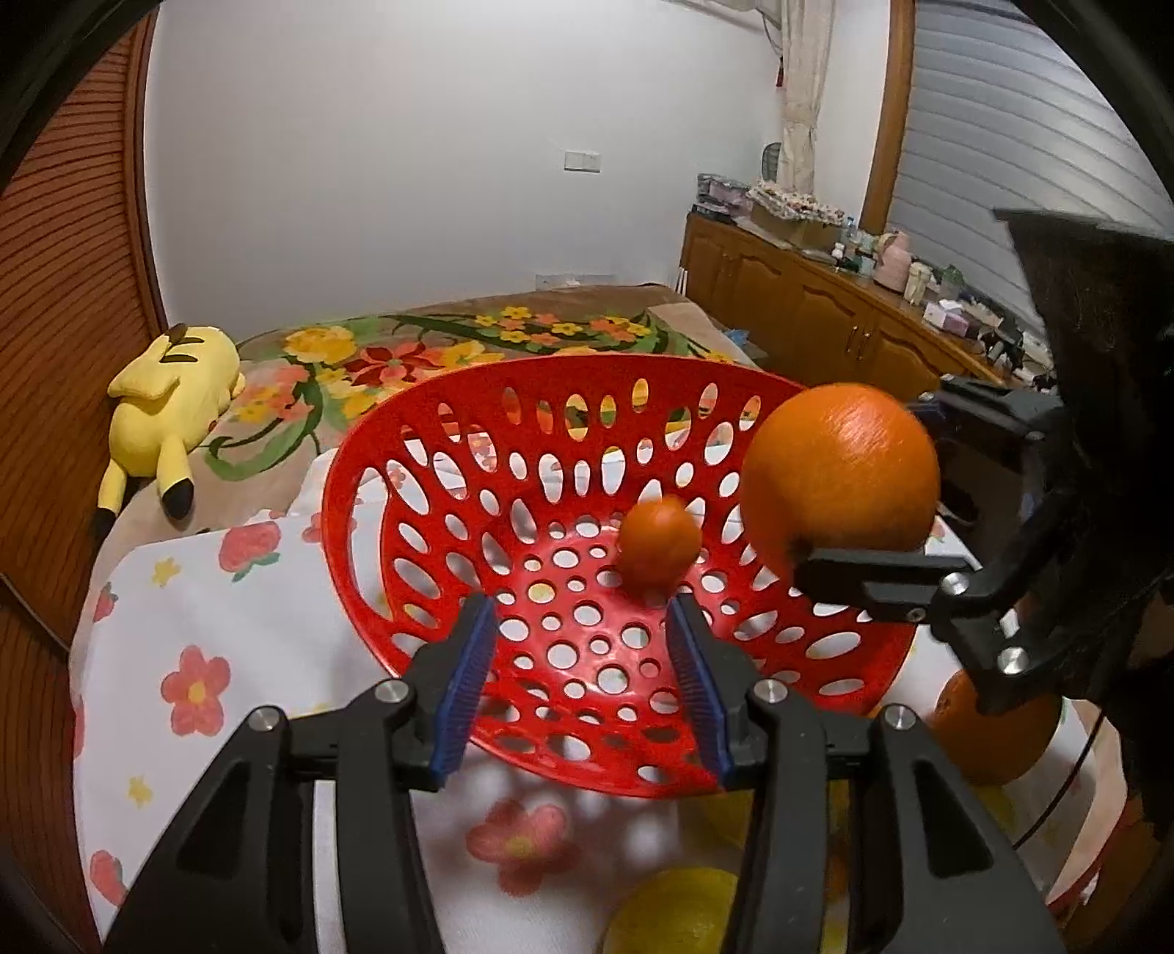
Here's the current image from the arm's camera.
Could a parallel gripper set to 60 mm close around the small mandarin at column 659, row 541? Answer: yes
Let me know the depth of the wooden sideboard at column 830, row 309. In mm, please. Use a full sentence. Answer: Seen from the camera, the wooden sideboard at column 830, row 309 lies at a depth of 1321 mm.
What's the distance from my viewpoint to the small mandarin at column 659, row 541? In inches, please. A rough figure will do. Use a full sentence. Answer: The distance between the lens and the small mandarin at column 659, row 541 is 9 in.
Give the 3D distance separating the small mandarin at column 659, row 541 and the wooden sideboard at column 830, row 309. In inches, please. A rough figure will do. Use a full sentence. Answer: The real-world distance between the small mandarin at column 659, row 541 and the wooden sideboard at column 830, row 309 is approximately 60 in.
